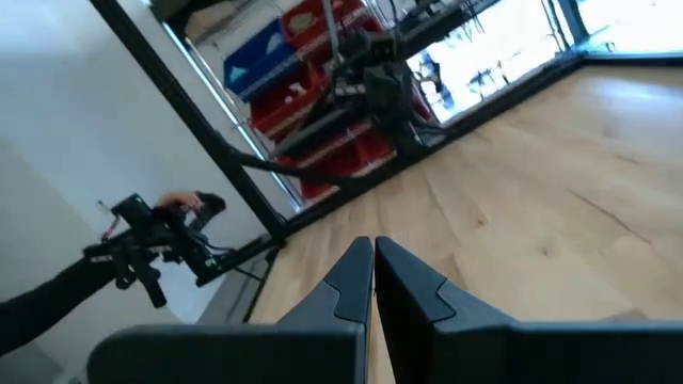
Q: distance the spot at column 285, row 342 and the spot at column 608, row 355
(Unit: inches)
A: 1.3 in
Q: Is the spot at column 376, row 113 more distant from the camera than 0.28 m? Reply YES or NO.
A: YES
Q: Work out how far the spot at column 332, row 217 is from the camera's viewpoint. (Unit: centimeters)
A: 76.1 cm
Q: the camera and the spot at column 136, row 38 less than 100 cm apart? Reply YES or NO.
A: YES
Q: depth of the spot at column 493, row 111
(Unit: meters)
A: 0.687 m
